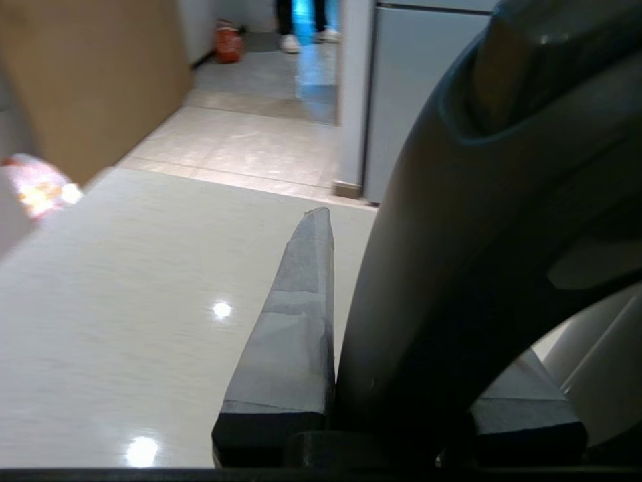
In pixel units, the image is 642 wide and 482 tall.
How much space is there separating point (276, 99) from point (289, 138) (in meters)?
0.494

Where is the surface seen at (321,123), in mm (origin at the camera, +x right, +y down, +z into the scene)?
(3, -658, 2466)

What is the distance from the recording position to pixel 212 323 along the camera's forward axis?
0.390m

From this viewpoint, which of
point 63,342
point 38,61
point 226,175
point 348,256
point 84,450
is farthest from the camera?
point 226,175

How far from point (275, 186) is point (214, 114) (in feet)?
2.875

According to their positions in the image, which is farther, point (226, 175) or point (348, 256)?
point (226, 175)

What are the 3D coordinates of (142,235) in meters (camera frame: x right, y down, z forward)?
(-0.196, -0.006, 0.484)

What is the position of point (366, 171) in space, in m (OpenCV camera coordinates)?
(0.182, -0.275, 1.731)

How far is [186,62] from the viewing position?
250.2 centimetres

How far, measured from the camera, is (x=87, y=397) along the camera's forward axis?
334mm

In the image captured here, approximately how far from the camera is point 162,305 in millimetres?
406

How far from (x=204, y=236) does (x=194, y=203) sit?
0.216 ft

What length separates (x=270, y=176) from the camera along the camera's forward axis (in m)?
2.115

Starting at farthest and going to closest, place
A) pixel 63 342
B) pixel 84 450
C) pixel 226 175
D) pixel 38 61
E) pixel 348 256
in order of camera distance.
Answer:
pixel 226 175, pixel 38 61, pixel 348 256, pixel 63 342, pixel 84 450

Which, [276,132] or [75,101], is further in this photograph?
[276,132]

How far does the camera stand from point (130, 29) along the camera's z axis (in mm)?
1994

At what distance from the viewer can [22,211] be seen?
150.8 centimetres

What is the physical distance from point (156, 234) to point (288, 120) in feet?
7.007

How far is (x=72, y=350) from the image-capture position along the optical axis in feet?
1.204

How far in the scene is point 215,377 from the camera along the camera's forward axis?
34.9 cm

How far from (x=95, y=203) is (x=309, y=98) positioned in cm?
236.4

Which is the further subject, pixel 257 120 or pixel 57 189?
pixel 257 120

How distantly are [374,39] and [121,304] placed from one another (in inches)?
51.20
